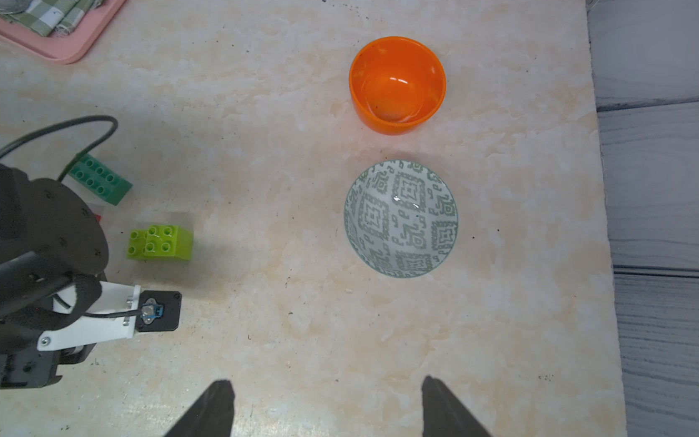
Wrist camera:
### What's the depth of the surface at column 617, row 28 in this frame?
42.1 cm

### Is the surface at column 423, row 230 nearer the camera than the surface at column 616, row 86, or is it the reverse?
the surface at column 423, row 230

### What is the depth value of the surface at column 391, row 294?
31.8 cm

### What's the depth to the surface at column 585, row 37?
41.9 cm

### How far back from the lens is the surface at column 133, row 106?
34.4 cm

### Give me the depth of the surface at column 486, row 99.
38.3 cm

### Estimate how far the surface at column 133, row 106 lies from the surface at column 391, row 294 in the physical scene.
38.9 cm

